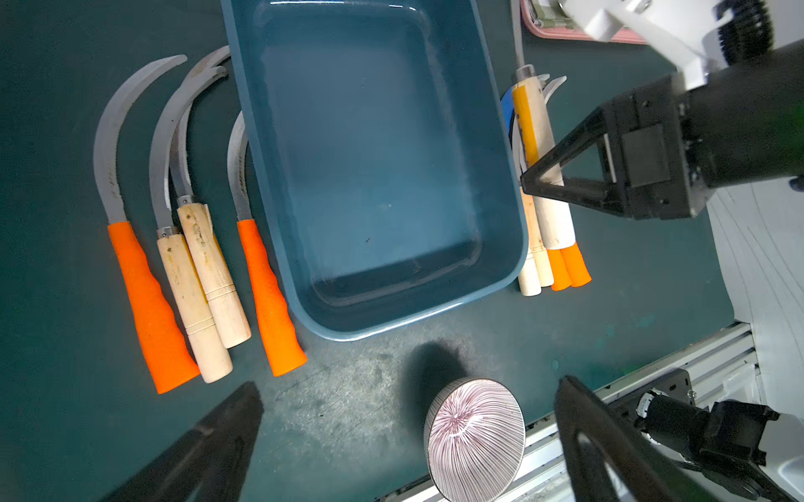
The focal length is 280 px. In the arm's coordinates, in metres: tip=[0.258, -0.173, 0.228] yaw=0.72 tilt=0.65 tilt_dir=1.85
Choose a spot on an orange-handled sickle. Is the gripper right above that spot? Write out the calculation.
Orange-handled sickle: at (277, 331)
Where the gripper would land: (345, 330)
Offset right in the image ≈ -0.058 m
Offset up in the image ≈ -0.007 m
Image right, in the arm's axes = (cos(yaw), sin(yaw)) = (cos(0.72), sin(0.72)) = (0.752, 0.659)
Image up, in the arm's axes = (-sin(yaw), cos(yaw)) = (-0.659, 0.752)
Move = offset right × image right + offset up × image up = -0.058 × (0.752, 0.659) + (-0.007) × (-0.659, 0.752) = (-0.039, -0.043) m
Goal = tip + move = (0.258, -0.173) + (-0.039, -0.043) = (0.219, -0.216) m
Length of the move = √((-0.039)² + (-0.043)²) = 0.058 m
Lined up (within 0.02 m)? 0.058 ≥ 0.02, so no
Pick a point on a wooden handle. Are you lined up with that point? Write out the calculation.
Wooden handle: at (194, 213)
Where the gripper would land: (345, 330)
Offset right in the image ≈ -0.131 m
Offset up in the image ≈ 0.096 m
Image right, in the arm's axes = (cos(yaw), sin(yaw)) = (cos(0.72), sin(0.72)) = (0.752, 0.659)
Image up, in the arm's axes = (-sin(yaw), cos(yaw)) = (-0.659, 0.752)
Move = offset right × image right + offset up × image up = -0.131 × (0.752, 0.659) + 0.096 × (-0.659, 0.752) = (-0.162, -0.014) m
Goal = tip + move = (0.258, -0.173) + (-0.162, -0.014) = (0.096, -0.187) m
Length of the move = √((-0.162)² + (-0.014)²) = 0.163 m
Lined up (within 0.02 m)? 0.163 ≥ 0.02, so no
